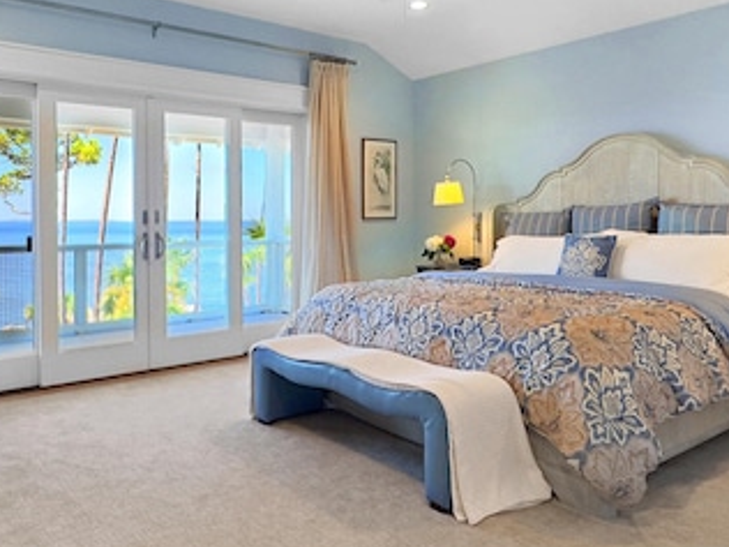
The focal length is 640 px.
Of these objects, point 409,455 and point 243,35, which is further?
point 243,35

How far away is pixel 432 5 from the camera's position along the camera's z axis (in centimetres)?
506

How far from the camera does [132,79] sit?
14.7ft

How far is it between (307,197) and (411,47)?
65.9 inches

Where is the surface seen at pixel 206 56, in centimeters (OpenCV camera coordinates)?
(-126, -169, 491)

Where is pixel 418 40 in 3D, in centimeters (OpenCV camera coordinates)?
(43, -203, 571)

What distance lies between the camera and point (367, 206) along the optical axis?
6015 mm

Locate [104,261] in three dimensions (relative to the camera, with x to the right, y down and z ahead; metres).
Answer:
(-1.93, -0.08, 4.51)

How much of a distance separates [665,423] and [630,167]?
250 cm

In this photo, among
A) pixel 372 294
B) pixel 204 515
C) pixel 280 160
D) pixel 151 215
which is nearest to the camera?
pixel 204 515

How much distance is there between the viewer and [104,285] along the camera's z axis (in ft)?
14.8

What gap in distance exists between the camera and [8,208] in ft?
13.3

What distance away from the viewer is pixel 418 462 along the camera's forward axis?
118 inches

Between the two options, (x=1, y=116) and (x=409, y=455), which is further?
(x=1, y=116)

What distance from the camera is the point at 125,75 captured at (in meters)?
4.43

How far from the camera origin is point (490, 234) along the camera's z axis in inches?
224

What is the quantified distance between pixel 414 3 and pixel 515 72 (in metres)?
1.14

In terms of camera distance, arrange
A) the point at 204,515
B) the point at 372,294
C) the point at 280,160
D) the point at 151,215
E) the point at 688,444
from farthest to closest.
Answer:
the point at 280,160, the point at 151,215, the point at 372,294, the point at 688,444, the point at 204,515

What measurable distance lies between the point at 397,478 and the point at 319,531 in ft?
1.95

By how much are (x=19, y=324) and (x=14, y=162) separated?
110cm

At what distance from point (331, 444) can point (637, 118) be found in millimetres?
3360

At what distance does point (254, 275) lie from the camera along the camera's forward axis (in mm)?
5437
